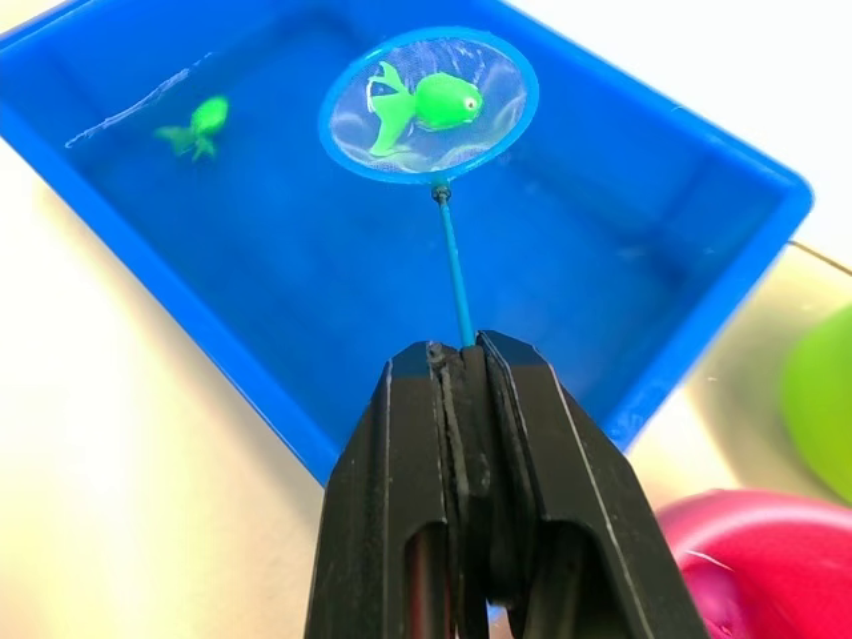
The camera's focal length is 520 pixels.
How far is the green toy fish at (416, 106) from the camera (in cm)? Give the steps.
True span: about 4.1 cm
Edge pixels: (368, 109), (483, 104)
Apparent span = sqrt((483 - 368)^2 + (109 - 104)^2) = 115 px
Depth = focal length * true span / apparent span = 520 * 4.1 / 115 = 18.5 cm
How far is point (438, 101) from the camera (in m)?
0.188
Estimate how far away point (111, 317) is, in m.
0.236
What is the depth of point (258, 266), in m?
0.239
